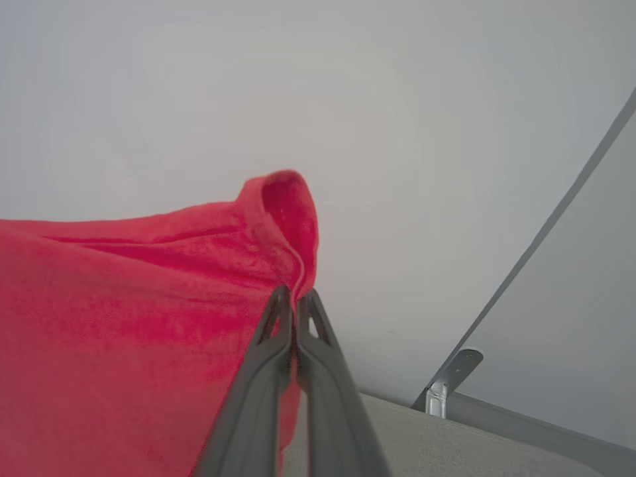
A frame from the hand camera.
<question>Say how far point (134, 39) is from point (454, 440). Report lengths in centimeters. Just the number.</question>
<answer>56.9</answer>
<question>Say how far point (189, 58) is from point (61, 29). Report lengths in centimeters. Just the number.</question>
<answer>14.8</answer>
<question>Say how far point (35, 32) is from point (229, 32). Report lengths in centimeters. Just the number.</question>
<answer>22.8</answer>
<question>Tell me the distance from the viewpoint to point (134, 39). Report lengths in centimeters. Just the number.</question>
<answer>31.8</answer>
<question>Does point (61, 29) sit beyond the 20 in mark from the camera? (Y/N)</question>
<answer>N</answer>
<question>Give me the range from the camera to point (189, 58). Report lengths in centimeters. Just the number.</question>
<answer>32.4</answer>
